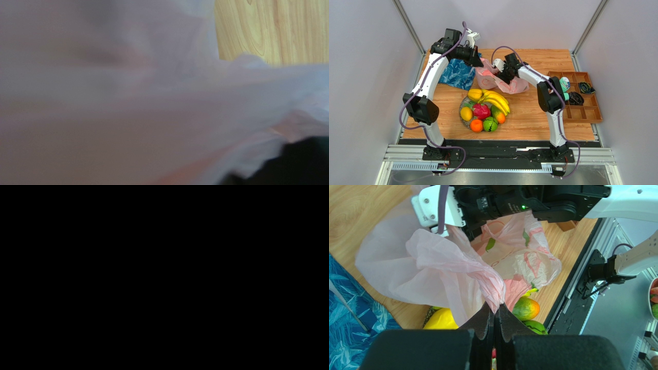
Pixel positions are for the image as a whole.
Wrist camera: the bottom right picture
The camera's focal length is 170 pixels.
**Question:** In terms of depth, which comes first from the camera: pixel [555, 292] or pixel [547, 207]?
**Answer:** pixel [547, 207]

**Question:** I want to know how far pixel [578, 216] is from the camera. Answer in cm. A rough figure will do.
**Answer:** 23

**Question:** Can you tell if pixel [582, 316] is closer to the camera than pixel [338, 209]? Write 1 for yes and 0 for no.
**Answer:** 0

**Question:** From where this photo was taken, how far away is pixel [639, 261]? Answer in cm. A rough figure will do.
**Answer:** 40

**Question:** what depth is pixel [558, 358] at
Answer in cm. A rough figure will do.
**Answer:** 3

